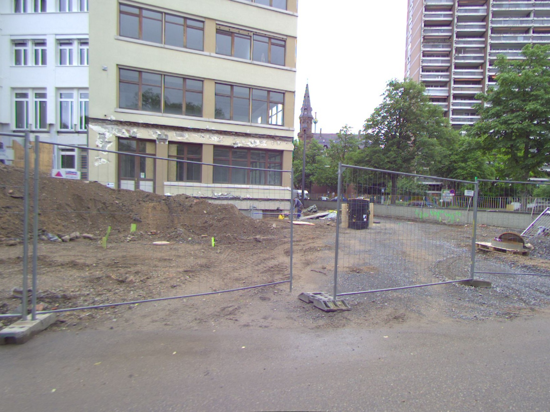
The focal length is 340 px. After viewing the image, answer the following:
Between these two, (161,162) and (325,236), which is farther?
(161,162)

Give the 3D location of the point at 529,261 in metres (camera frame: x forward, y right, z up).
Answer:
(7.89, 6.17, -1.30)

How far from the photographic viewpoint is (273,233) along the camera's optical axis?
12456mm

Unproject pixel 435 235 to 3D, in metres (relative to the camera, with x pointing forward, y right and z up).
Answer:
(13.21, 6.44, -1.14)

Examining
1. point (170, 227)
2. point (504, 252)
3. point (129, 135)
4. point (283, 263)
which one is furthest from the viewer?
point (129, 135)

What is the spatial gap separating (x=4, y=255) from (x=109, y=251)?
1784 mm

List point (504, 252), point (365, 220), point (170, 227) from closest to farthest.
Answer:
1. point (504, 252)
2. point (170, 227)
3. point (365, 220)

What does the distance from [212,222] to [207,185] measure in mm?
11224

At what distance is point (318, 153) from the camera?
1995 inches

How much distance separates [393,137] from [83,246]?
29144 mm

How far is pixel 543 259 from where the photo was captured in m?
8.21

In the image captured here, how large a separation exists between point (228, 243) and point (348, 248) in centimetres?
354

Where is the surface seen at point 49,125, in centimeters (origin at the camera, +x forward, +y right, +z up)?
(2733, -1746, 601)

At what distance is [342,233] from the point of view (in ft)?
44.1

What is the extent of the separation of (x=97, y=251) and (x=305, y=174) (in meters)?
43.4

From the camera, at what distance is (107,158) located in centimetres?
2134

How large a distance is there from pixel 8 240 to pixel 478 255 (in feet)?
39.2

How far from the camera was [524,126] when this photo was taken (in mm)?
19184

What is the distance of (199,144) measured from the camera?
919 inches

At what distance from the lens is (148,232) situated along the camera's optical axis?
1119 cm

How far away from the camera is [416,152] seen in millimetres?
29556

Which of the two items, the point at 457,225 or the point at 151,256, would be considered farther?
the point at 457,225

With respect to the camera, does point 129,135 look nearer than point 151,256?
No
